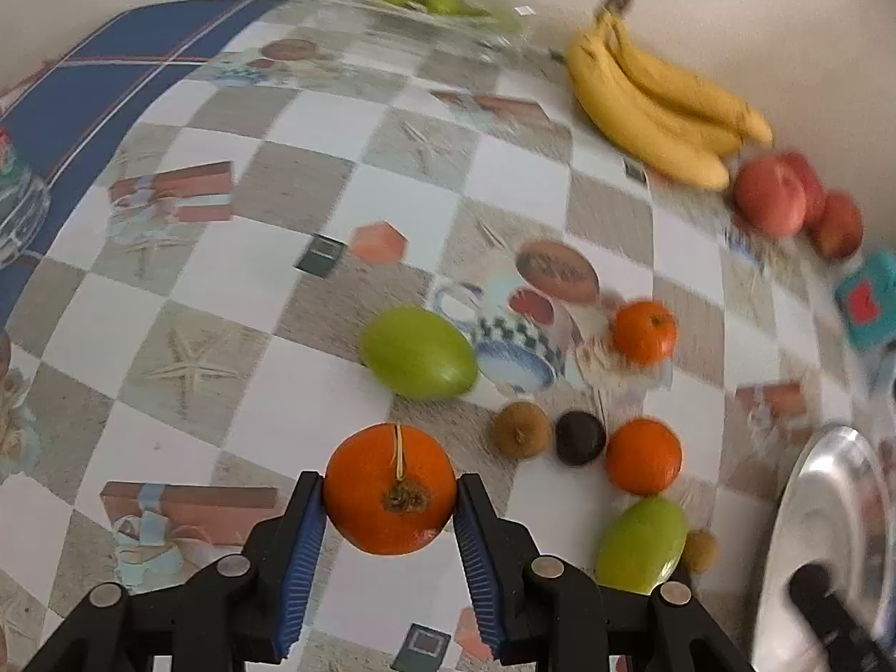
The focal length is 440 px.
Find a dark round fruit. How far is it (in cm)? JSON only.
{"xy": [578, 437], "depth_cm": 18.6}
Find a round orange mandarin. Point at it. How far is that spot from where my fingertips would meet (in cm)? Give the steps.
Where the fingertips would meet: pixel (383, 482), depth ~ 13.1 cm
Round orange mandarin: pixel (390, 488), depth ~ 10.1 cm
Forward = object depth - fingertip depth = 10.1 - 13.1 = -3.0 cm
Right of the fingertips ~ 0.2 cm
Down from the fingertips ~ -0.6 cm
Total distance = sqrt(forward**2 + right**2 + down**2) = sqrt((-3.0)**2 + 0.2**2 + (-0.6)**2) = 3.1 cm
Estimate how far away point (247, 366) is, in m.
0.205
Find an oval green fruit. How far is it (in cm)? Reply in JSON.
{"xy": [418, 352], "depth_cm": 17.8}
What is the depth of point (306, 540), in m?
0.088
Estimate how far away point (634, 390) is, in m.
0.212
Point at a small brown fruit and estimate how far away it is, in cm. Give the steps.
Location: (521, 432)
Opposite edges: (488, 431), (551, 431)
Span in pixels = 551 - 488 = 63 px
Physical span ~ 2.8 cm
Depth = focal length * physical span / span in pixels = 440 * 2.8 / 63 = 19.6 cm
